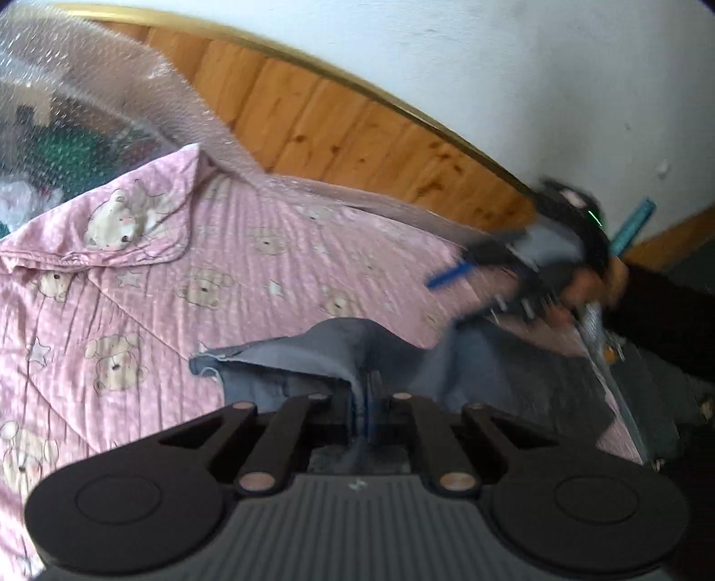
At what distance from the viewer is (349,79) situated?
45.6 centimetres

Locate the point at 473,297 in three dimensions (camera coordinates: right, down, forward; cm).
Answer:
(21.1, 1.2, 59.0)

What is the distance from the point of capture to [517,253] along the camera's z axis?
0.944 ft

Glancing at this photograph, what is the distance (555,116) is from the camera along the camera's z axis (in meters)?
0.583

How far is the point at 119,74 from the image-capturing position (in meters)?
0.287

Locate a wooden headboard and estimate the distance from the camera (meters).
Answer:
[338, 119], 0.499 meters

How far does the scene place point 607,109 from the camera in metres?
0.578

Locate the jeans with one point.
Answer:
(311,354)

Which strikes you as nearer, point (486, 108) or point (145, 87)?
point (145, 87)

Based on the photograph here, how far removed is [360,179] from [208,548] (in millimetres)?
618

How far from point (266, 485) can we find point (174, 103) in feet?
1.607

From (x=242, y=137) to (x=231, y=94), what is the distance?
7.8cm

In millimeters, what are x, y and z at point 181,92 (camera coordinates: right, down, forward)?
(-240, -274, 358)

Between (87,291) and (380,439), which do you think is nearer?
(380,439)

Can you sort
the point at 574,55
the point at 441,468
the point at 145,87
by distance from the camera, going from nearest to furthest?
the point at 441,468 → the point at 145,87 → the point at 574,55

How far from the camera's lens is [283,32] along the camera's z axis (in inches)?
14.77

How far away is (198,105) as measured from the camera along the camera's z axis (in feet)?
1.251

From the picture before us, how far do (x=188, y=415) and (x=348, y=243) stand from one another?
0.352 metres

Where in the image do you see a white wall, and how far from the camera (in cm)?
(492,64), 47.6 cm

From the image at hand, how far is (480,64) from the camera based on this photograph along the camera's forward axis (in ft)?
1.555
